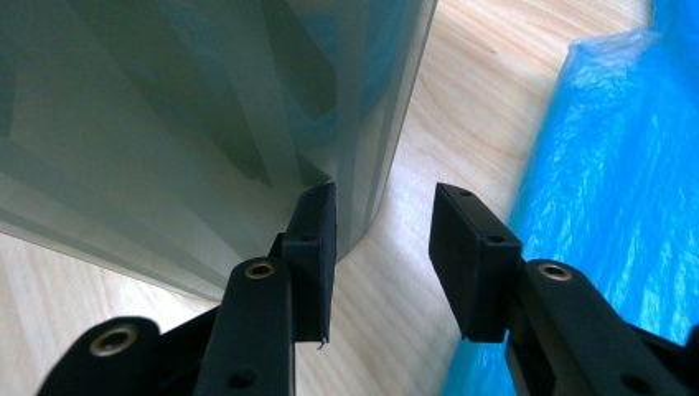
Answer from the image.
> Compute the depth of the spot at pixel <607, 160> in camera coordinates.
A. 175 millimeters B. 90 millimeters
A.
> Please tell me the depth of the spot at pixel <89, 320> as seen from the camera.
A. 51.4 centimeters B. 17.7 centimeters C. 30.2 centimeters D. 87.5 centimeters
B.
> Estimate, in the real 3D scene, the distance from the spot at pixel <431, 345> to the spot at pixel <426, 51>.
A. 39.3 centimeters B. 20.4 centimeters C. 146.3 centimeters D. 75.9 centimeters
B.
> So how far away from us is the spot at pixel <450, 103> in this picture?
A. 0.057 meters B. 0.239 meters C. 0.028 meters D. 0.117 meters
B.
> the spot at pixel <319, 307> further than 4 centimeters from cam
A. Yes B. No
A.
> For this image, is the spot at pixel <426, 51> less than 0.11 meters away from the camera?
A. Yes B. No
B.
